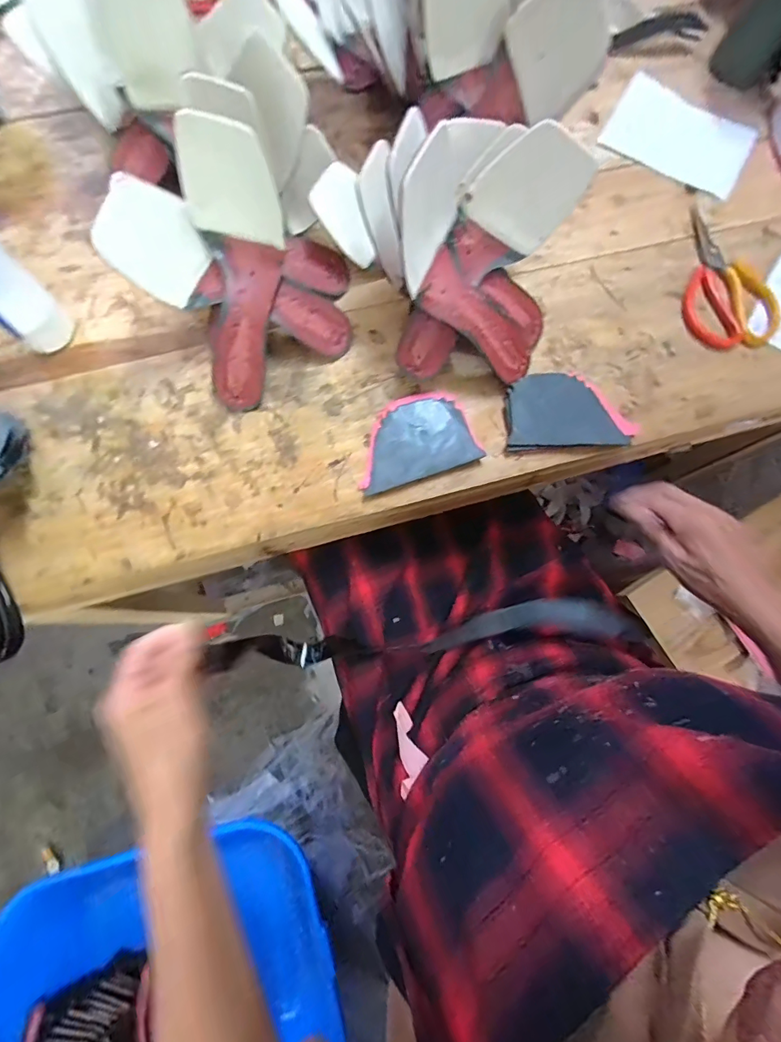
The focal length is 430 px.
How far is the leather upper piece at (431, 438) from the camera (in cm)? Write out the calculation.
Edge pixels: (361, 490), (483, 450)
Real size ~ 13.7 cm
Apparent size = sqrt((483 - 361)**2 + (490 - 450)**2) = 128 px
Depth = focal length * real size / apparent size = 430 * 13.7 / 128 = 46.0 cm
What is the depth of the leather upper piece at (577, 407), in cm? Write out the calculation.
Edge pixels: (507, 431), (634, 425)
Real size ~ 13.7 cm
Apparent size = sqrt((634 - 507)**2 + (431 - 425)**2) = 127 px
Depth = focal length * real size / apparent size = 430 * 13.7 / 127 = 46.4 cm
